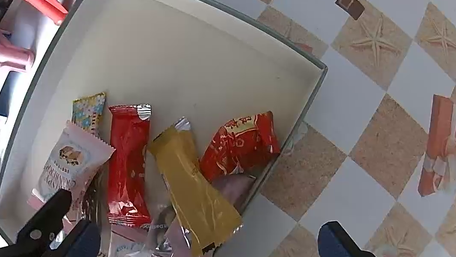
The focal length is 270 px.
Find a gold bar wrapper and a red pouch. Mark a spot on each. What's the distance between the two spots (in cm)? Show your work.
Gold bar wrapper: at (206, 213), depth ≈ 16.0 cm
Red pouch: at (130, 125), depth ≈ 19.7 cm
Difference across the image ≈ 8.2 cm
Depth difference = 19.7 − 16.0 = 3.7 cm
Straight-line distance = √(difference across the image² + depth difference²) = √(8.2² + 3.7²) = 9.0 cm
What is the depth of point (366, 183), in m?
0.18
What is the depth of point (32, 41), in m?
0.90
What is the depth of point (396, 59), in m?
0.17
